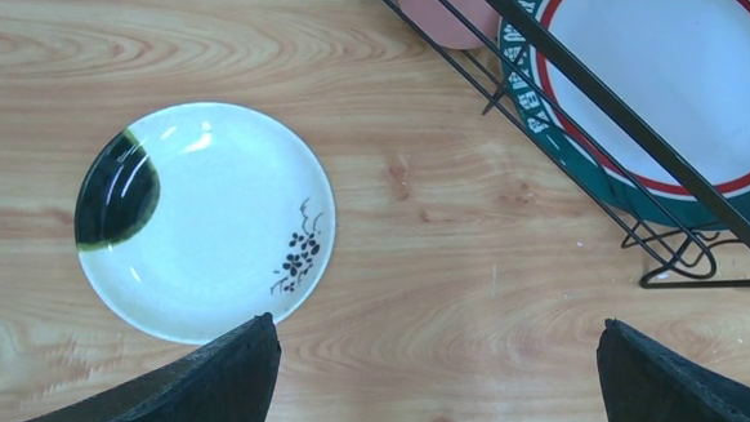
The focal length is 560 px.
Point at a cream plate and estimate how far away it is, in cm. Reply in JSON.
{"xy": [206, 199], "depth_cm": 35.5}
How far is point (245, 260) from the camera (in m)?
0.355
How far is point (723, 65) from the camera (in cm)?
28.4
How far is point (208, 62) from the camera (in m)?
0.372
